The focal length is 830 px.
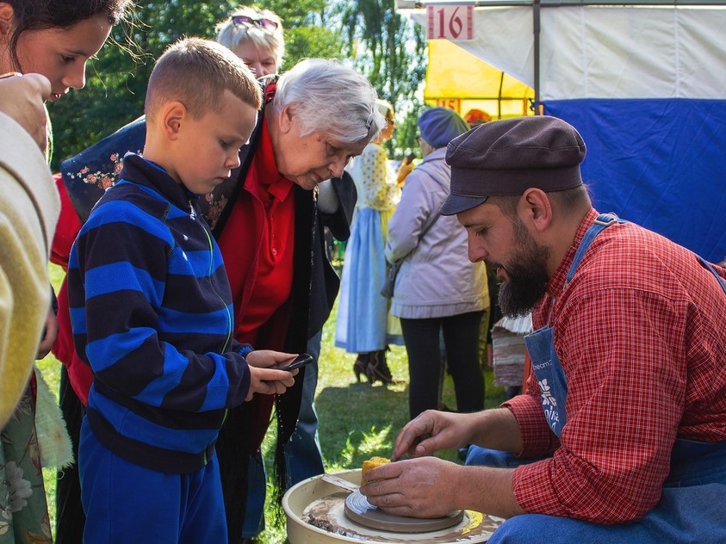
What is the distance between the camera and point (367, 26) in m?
27.6

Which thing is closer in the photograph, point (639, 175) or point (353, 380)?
point (639, 175)

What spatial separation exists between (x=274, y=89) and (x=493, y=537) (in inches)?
68.8

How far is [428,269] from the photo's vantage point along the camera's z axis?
203 inches

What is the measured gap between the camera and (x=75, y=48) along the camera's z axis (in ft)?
7.13

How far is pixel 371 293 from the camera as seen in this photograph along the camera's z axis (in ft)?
21.7

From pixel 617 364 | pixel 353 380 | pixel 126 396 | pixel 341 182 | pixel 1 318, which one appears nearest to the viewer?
pixel 1 318

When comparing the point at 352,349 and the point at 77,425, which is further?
the point at 352,349

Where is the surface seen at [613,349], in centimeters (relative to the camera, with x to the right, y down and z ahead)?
(54, 17, 180)

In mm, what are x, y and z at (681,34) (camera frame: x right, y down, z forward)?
(2259, -1688, 5899)

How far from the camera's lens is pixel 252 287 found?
2.77 meters

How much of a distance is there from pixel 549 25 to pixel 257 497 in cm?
403

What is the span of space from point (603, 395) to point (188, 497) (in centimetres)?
114

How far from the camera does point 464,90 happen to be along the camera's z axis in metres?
11.1

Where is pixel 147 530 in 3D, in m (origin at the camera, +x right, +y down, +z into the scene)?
(-0.54, 0.65, 2.10)

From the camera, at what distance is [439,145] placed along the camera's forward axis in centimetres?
544

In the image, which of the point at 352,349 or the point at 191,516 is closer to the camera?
the point at 191,516

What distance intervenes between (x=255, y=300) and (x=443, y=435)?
890mm

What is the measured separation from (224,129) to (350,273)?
453 cm

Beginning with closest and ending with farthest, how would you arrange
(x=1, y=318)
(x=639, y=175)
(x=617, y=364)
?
1. (x=1, y=318)
2. (x=617, y=364)
3. (x=639, y=175)

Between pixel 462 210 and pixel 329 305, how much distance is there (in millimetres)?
1088

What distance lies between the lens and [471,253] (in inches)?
92.7

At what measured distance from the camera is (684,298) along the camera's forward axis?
1.85m
